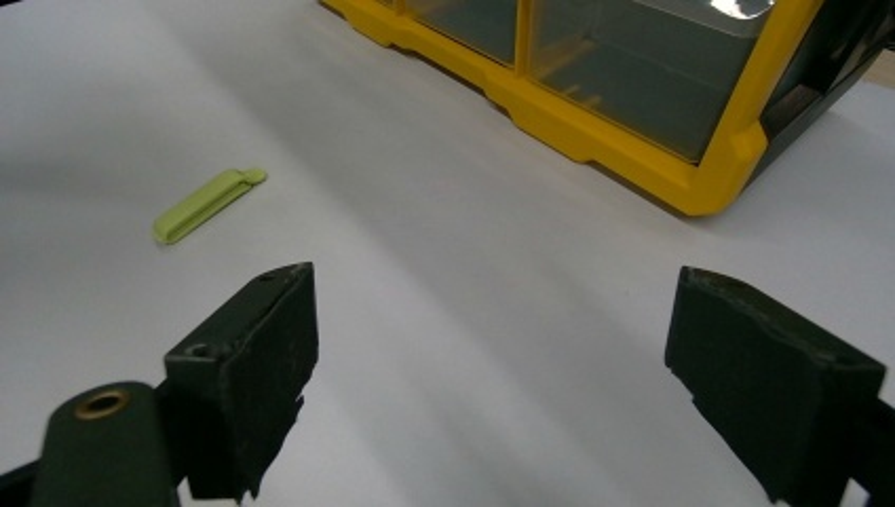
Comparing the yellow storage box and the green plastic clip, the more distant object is the green plastic clip.
